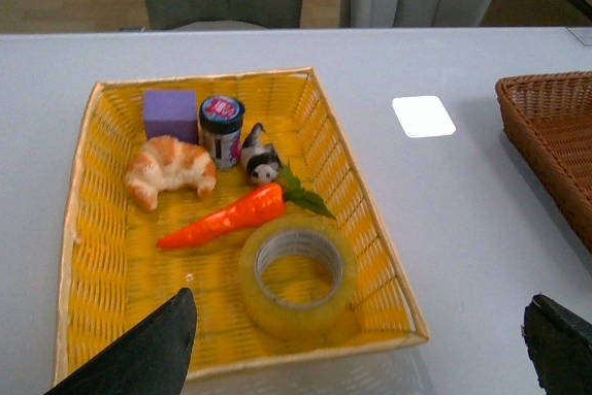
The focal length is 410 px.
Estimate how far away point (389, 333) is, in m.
0.36
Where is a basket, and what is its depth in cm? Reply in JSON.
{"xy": [117, 276], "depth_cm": 39.4}
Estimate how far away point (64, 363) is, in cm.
28.8
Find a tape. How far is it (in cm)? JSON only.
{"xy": [289, 235], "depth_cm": 41.2}
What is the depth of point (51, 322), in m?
0.39
